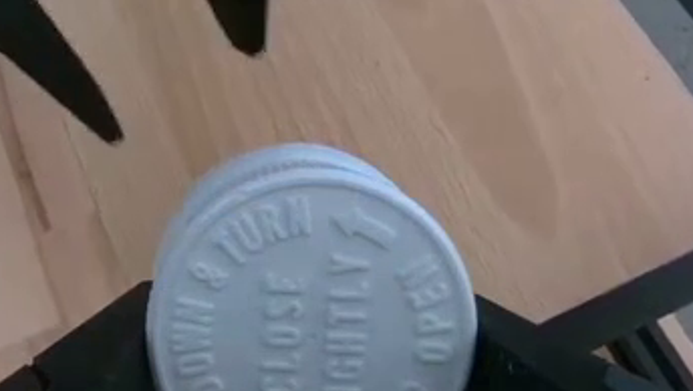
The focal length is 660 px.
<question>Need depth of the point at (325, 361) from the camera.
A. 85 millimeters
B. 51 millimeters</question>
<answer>A</answer>
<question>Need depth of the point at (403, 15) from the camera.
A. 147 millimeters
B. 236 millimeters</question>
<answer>B</answer>
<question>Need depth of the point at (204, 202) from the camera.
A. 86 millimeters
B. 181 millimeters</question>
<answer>A</answer>
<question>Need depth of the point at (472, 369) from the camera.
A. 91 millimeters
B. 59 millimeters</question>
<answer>A</answer>
